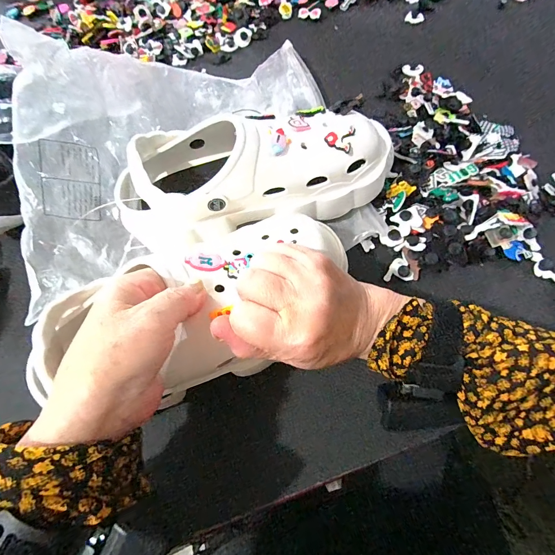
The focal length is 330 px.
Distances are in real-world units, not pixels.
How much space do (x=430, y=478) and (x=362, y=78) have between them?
582mm

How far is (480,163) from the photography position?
14.02 inches

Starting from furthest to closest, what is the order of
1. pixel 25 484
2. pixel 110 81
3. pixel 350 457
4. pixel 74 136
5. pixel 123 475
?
pixel 110 81 > pixel 74 136 > pixel 350 457 > pixel 123 475 > pixel 25 484

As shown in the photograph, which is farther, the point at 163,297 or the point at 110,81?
the point at 110,81

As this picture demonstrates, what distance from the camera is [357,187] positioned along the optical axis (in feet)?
1.020

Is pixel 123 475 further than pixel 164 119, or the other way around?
pixel 164 119

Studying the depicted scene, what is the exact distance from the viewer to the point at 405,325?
0.225m

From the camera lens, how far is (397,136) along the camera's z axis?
39.1 cm

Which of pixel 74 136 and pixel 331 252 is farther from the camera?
pixel 74 136

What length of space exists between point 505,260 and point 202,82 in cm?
42.8

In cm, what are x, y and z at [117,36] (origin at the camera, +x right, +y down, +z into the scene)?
(-24.9, -37.4, 50.6)

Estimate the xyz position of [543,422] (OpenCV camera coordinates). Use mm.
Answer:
(180, 98, 221)

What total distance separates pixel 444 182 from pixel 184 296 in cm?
29.8

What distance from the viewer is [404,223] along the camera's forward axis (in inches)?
13.18

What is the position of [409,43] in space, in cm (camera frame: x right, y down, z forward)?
(19.5, -34.7, 48.4)

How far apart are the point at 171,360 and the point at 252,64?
46.6 cm

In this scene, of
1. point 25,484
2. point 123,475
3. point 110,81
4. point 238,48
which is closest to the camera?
point 25,484

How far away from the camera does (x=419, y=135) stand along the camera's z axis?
37.2 centimetres

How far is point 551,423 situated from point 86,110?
0.512 metres

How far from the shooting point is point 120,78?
0.395 m

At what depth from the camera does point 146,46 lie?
497 mm

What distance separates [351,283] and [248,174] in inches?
5.12

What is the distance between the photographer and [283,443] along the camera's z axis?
278 millimetres
